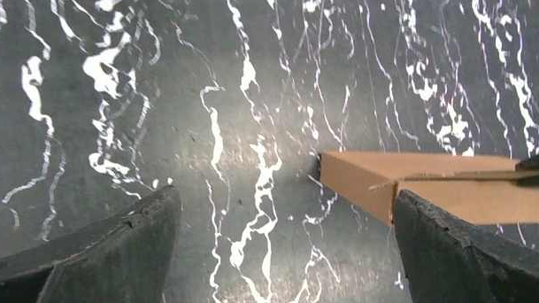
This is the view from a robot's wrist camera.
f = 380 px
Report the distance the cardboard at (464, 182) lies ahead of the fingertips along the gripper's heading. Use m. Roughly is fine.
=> 0.06
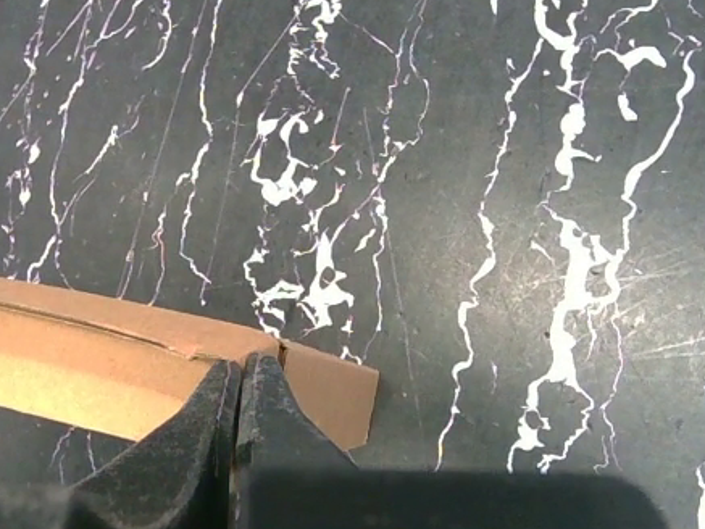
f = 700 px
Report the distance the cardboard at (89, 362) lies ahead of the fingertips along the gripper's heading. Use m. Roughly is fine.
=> 0.02
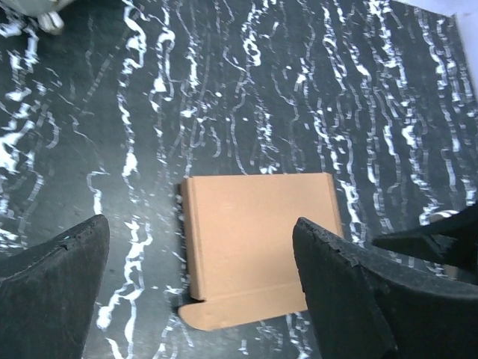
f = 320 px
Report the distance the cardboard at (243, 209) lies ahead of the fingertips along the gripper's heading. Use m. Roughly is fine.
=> 0.13
